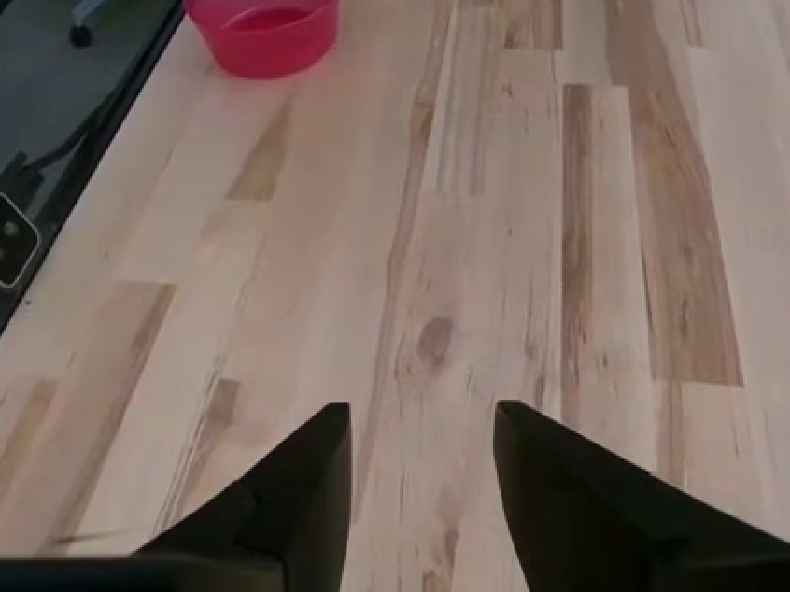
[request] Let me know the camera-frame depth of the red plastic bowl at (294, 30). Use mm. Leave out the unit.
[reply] 437
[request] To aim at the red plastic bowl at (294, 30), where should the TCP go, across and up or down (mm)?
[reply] 70 left, 101 up
